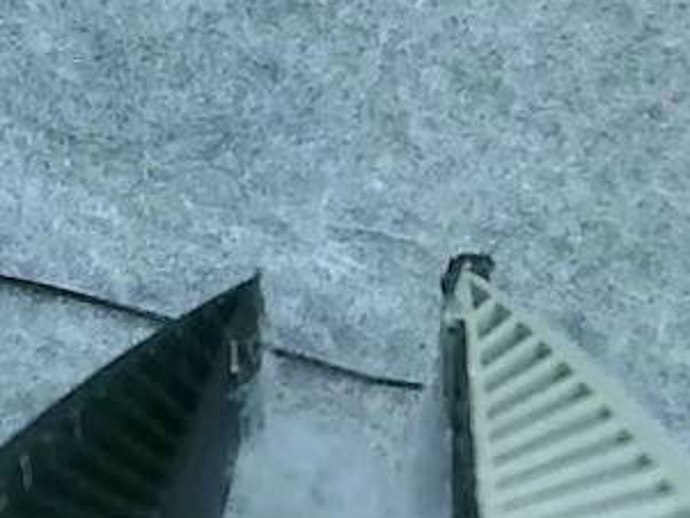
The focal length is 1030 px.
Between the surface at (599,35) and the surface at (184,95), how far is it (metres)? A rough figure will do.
Somewhere around 0.06 metres.

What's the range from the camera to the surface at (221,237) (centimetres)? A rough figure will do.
About 16 centimetres.

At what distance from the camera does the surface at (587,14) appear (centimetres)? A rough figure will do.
It's about 15 centimetres away.

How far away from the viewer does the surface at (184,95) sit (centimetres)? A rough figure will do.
About 16 centimetres.

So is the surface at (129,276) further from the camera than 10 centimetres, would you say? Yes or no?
yes

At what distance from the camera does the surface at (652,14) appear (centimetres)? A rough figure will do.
Maybe 15 centimetres.

